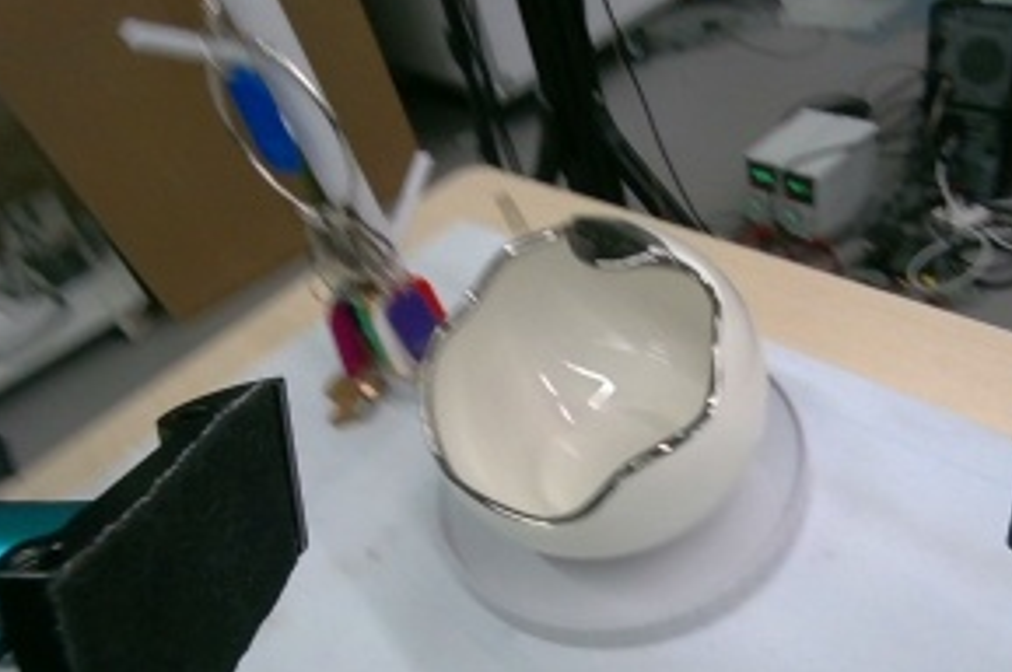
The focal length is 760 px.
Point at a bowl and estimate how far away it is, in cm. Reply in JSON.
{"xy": [593, 379], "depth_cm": 34.6}
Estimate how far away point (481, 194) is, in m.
0.620
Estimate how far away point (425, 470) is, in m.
0.387
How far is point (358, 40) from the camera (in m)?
1.735
